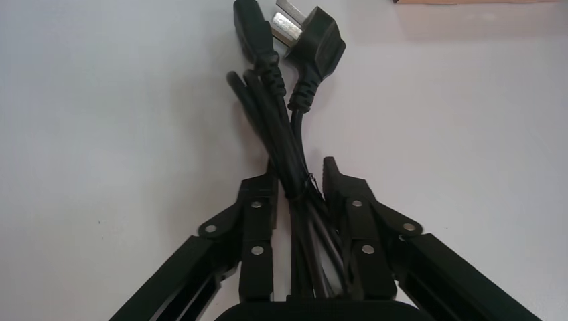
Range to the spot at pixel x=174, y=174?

150 mm from the camera.

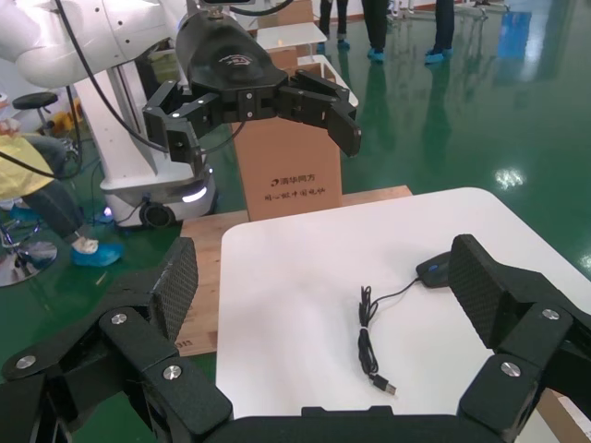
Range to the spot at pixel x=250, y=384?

503 mm from the camera.

